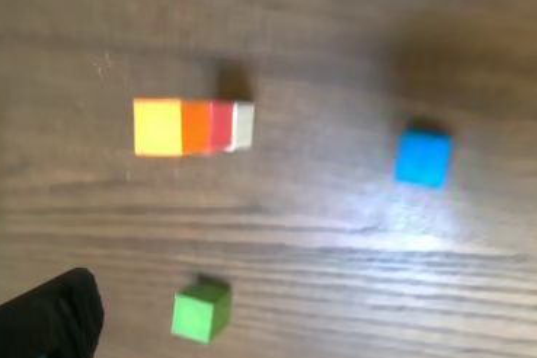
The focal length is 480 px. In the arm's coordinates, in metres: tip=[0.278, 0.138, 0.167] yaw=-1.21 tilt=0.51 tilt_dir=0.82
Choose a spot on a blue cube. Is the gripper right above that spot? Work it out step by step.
Blue cube: at (424, 157)
Going straight down, the gripper lands at: (409, 189)
Error right in the image ≈ 0.010 m
Error up in the image ≈ 0.020 m
Image right, in the arm's axes = (cos(yaw), sin(yaw)) = (cos(-1.21), sin(-1.21)) = (0.353, -0.936)
Image up, in the arm's axes = (-sin(yaw), cos(yaw)) = (0.936, 0.353)
Move = error right × image right + error up × image up = 0.010 × (0.353, -0.936) + 0.020 × (0.936, 0.353) = (0.022, -0.002) m
Goal = tip + move = (0.278, 0.138) + (0.022, -0.002) = (0.300, 0.136) m
Length of the move = √(0.022² + (-0.002)²) = 0.022 m
Lined up (within 0.02 m)? 0.022 ≥ 0.02, so no
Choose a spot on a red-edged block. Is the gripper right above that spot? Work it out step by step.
Red-edged block: at (223, 109)
Going straight down, the gripper lands at: (409, 189)
Error right in the image ≈ -0.098 m
Error up in the image ≈ 0.043 m
Image right, in the arm's axes = (cos(yaw), sin(yaw)) = (cos(-1.21), sin(-1.21)) = (0.353, -0.936)
Image up, in the arm's axes = (-sin(yaw), cos(yaw)) = (0.936, 0.353)
Move = error right × image right + error up × image up = -0.098 × (0.353, -0.936) + 0.043 × (0.936, 0.353) = (0.006, 0.107) m
Goal = tip + move = (0.278, 0.138) + (0.006, 0.107) = (0.284, 0.245) m
Length of the move = √(0.006² + 0.107²) = 0.107 m
Lined up (within 0.02 m)? 0.107 ≥ 0.02, so no
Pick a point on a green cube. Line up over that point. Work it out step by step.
Green cube: at (204, 301)
Going straight down, the gripper lands at: (409, 189)
Error right in the image ≈ -0.119 m
Error up in the image ≈ -0.073 m
Image right, in the arm's axes = (cos(yaw), sin(yaw)) = (cos(-1.21), sin(-1.21)) = (0.353, -0.936)
Image up, in the arm's axes = (-sin(yaw), cos(yaw)) = (0.936, 0.353)
Move = error right × image right + error up × image up = -0.119 × (0.353, -0.936) + (-0.073) × (0.936, 0.353) = (-0.110, 0.086) m
Goal = tip + move = (0.278, 0.138) + (-0.110, 0.086) = (0.168, 0.224) m
Length of the move = √((-0.110)² + 0.086²) = 0.140 m
Already lined up (within 0.02 m)? 0.140 ≥ 0.02, so no
